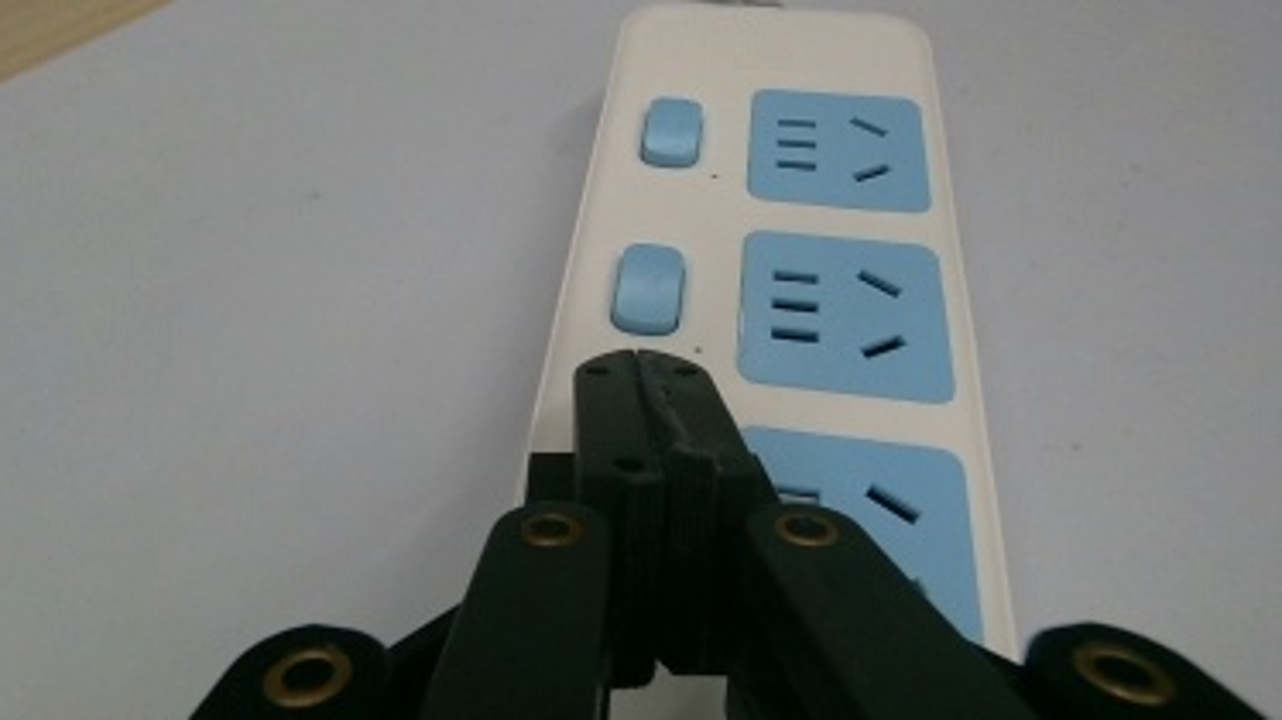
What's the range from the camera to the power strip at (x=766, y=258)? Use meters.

About 0.135 m

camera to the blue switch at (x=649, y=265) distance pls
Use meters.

About 0.132 m

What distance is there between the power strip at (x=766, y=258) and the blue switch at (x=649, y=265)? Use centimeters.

About 2.2 cm

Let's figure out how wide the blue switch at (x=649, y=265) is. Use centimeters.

About 1.1 cm

